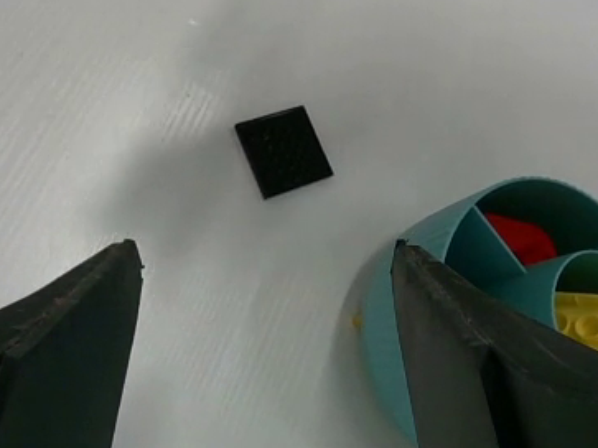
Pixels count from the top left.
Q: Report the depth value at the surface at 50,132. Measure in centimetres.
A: Its depth is about 33.3 cm.
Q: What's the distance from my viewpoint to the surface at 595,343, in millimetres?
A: 303 mm or so.
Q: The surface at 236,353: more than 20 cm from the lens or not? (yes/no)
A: yes
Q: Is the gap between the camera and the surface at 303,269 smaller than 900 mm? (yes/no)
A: yes
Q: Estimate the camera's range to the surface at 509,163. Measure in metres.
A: I'd say 0.453 m.
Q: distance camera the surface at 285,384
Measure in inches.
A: The camera is 13.8 in from the surface at 285,384.
